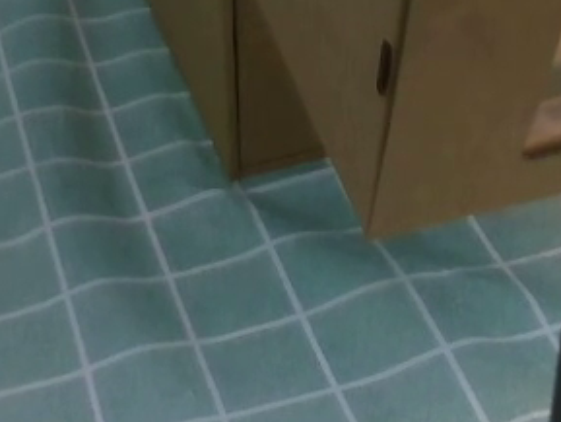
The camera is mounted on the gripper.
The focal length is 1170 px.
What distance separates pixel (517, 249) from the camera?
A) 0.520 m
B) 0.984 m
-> A
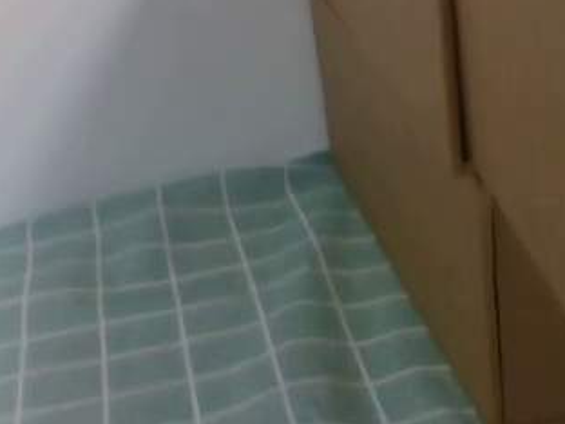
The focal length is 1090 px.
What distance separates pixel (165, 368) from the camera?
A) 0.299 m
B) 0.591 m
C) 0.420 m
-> B
